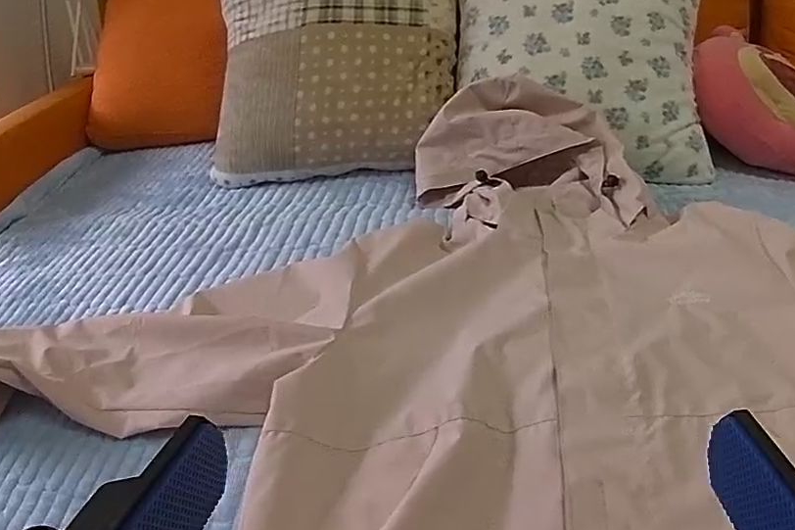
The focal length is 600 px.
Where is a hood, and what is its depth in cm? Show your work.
Pixel: (506, 143)
Edge pixels: (415, 159), (622, 148)
Apparent span = sqrt((622 - 415)^2 + (159 - 148)^2) = 207 px
Real span ≈ 28.2 cm
Distance = focal length * real span / apparent span = 600 * 28.2 / 207 = 81.7 cm
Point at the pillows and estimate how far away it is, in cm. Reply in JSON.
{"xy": [457, 65], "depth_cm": 91.6}
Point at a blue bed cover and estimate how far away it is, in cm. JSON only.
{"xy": [85, 261], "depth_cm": 70.2}
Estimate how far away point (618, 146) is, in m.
0.772
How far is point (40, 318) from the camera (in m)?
0.591
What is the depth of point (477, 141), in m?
0.813
